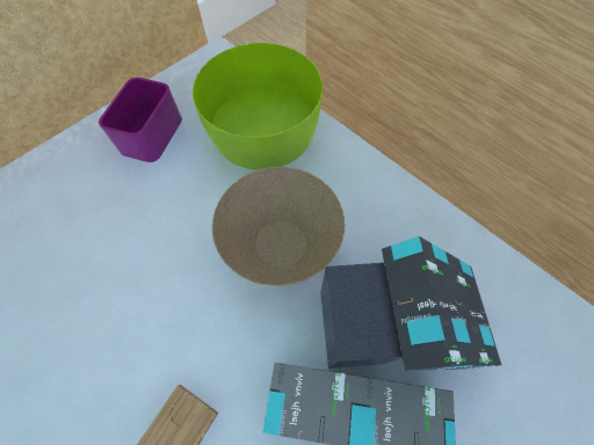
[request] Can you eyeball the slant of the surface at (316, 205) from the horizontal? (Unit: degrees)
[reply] 57 degrees
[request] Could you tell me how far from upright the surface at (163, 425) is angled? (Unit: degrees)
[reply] 90 degrees
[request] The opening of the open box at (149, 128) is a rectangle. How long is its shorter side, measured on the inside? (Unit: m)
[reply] 0.07 m
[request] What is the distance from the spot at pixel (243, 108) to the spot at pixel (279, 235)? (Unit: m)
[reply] 0.26 m
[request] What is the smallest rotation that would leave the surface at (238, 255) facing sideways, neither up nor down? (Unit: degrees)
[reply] 34 degrees
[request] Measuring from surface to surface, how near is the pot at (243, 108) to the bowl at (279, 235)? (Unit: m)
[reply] 0.04 m
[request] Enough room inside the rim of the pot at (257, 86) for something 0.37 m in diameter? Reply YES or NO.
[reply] NO
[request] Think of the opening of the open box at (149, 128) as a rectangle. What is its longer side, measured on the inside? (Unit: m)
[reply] 0.11 m
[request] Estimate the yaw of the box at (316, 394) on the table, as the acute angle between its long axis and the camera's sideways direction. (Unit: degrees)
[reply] 9 degrees
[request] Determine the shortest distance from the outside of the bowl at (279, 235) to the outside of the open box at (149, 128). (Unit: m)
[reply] 0.18 m
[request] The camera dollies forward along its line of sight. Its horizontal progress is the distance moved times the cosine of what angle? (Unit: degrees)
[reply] 64 degrees
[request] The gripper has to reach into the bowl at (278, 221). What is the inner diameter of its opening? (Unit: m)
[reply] 0.17 m
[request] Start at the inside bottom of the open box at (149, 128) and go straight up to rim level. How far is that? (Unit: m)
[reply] 0.06 m
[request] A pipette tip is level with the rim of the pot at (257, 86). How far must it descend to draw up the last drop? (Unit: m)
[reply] 0.09 m
